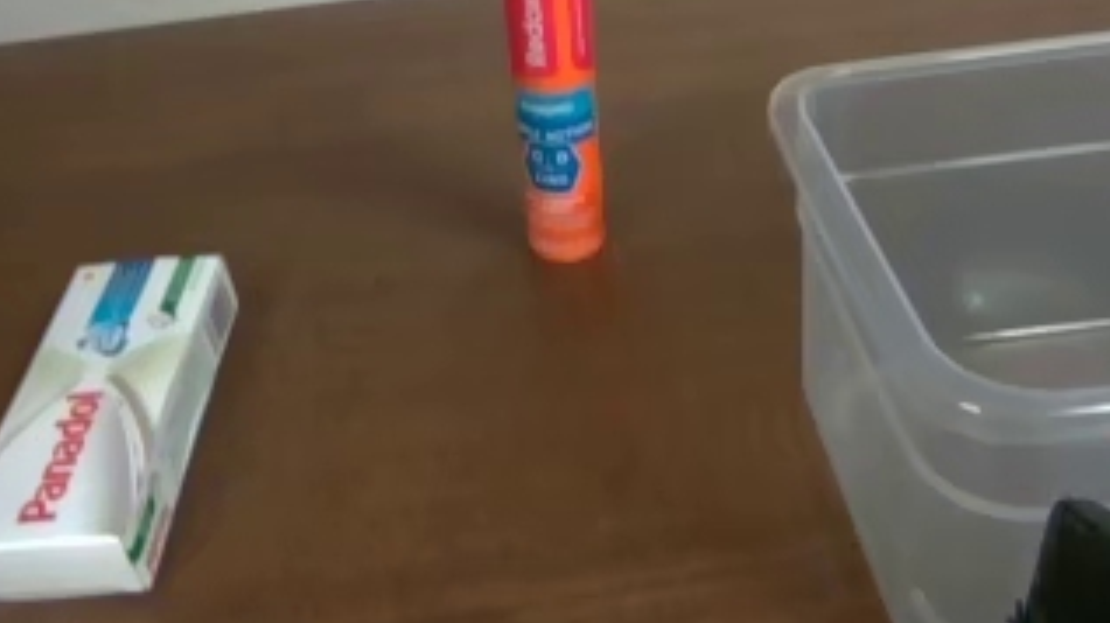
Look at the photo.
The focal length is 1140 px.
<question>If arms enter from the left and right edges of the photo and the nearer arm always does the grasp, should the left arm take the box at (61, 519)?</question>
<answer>yes</answer>
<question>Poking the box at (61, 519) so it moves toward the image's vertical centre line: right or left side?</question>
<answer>left</answer>
